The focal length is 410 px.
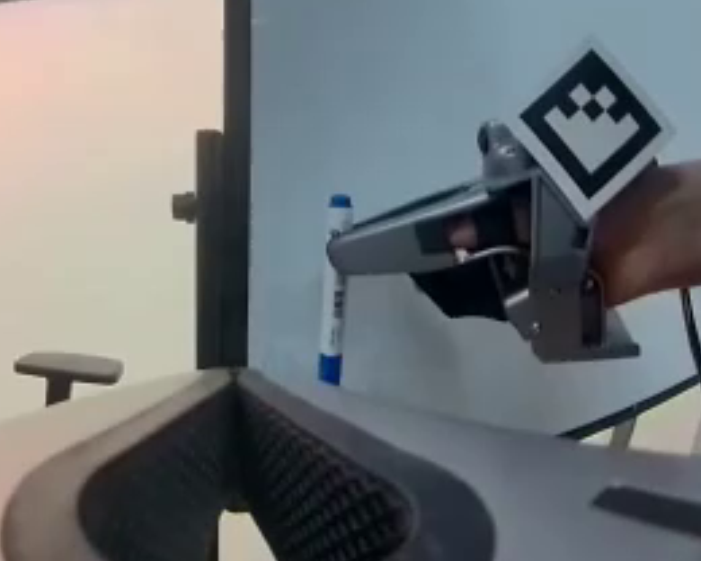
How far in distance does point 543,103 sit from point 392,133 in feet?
0.503

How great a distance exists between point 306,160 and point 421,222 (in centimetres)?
11.8

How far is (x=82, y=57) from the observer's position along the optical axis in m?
0.846

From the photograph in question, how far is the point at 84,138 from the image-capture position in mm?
912

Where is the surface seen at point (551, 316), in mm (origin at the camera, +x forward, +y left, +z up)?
(227, -108, -22)

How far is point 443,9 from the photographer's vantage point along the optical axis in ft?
1.026

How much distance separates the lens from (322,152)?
0.304 meters

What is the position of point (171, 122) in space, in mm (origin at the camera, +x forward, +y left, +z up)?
(956, 470, 417)

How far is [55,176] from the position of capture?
920 mm

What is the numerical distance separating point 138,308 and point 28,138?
2.009 feet

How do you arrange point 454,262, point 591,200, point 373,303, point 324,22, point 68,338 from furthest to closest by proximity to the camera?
point 68,338
point 373,303
point 324,22
point 454,262
point 591,200

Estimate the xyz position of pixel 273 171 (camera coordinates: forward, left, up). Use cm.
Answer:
(29.4, 5.5, 8.1)

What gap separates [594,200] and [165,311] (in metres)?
1.107

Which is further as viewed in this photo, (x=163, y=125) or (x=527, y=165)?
(x=163, y=125)

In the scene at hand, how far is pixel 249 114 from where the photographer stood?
27.6 centimetres

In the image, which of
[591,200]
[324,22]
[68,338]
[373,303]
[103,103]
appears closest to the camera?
[591,200]

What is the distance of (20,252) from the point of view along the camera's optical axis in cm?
95.3

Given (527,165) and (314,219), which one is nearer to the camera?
(527,165)

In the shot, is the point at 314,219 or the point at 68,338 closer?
the point at 314,219

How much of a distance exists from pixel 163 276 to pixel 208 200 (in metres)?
0.894

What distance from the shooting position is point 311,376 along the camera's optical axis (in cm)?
34.4

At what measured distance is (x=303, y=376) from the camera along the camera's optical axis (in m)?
0.341

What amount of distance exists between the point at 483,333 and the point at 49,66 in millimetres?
1233
